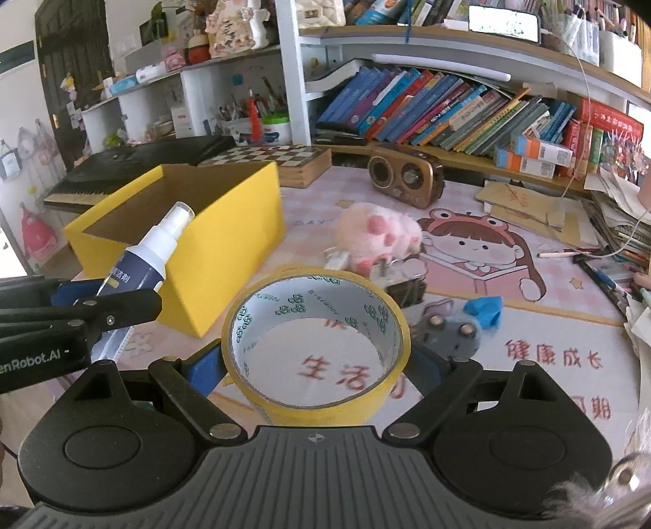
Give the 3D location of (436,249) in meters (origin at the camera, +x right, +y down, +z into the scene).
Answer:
(0.172, -0.030, 0.402)

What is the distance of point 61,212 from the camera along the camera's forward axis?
72.77 inches

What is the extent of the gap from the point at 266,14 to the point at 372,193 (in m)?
0.521

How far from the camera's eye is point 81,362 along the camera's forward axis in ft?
0.315

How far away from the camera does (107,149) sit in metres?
1.041

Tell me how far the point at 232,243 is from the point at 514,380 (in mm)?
314

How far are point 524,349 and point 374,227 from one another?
8.45 inches

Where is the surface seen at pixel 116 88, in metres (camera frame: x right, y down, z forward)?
(-0.808, -0.748, 0.879)

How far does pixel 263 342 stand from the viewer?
0.304 m

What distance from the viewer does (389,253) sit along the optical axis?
14.08 inches

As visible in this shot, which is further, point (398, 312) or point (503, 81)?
point (503, 81)

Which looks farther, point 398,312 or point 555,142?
point 555,142

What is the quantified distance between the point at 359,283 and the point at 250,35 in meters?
0.695

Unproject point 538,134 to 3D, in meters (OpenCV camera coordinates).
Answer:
(0.509, -0.309, 0.497)

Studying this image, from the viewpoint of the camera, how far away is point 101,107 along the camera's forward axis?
42.09 inches

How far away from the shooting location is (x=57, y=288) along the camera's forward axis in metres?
0.134

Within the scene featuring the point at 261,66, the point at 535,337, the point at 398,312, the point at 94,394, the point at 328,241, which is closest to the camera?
the point at 94,394

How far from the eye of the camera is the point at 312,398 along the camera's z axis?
0.250 meters

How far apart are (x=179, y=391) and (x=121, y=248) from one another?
0.250 meters

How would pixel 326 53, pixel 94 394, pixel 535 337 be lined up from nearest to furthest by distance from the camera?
1. pixel 94 394
2. pixel 535 337
3. pixel 326 53

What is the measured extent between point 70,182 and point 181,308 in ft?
3.810

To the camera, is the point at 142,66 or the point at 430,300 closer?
the point at 430,300

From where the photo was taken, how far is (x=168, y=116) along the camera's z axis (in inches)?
41.89
